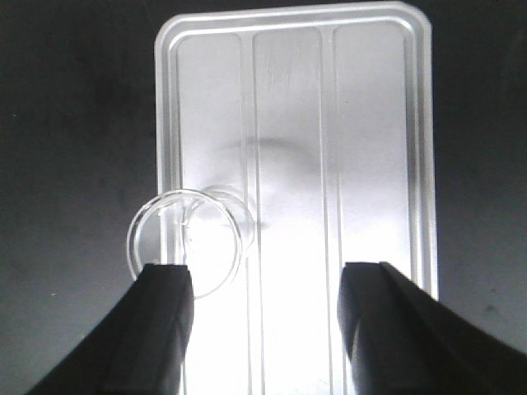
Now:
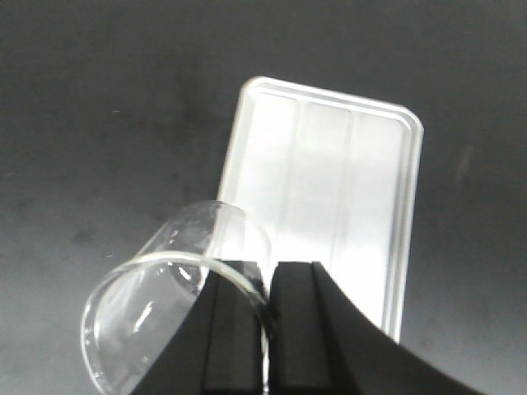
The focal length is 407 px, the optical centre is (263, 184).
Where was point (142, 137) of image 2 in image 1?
[53, 141]
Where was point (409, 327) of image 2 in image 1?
hidden
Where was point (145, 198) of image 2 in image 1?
[76, 217]
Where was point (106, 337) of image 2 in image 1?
out of view
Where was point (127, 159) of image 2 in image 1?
[43, 172]
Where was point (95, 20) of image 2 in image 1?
out of view
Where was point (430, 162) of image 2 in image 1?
[453, 72]
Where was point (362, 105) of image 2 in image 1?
[332, 13]
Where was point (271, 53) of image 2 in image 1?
out of view
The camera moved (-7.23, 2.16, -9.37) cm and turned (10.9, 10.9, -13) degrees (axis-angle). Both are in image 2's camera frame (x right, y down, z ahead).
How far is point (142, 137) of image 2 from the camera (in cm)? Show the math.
Same point in image 1: (53, 141)
Lens distortion: small
Corrected for the turn = (53, 141) rotated by (-10.9, -10.9, 13) degrees = (-44, 157)
Shift in x = -44 - 142 = -186 px
Pixels from centre = -44 - 263 = -307 px
Depth = (focal length * move right - pixels from centre * move ahead) / shift = (407 * (-7.23) - (-307) * (-9.37)) / (-186) = (-2942.61 - 2876.59) / (-186) = -5819.2 / (-186) = 31.3 cm
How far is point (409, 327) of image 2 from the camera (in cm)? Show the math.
Same point in image 1: hidden, so can't triangulate
Estimated depth: about 30.8 cm
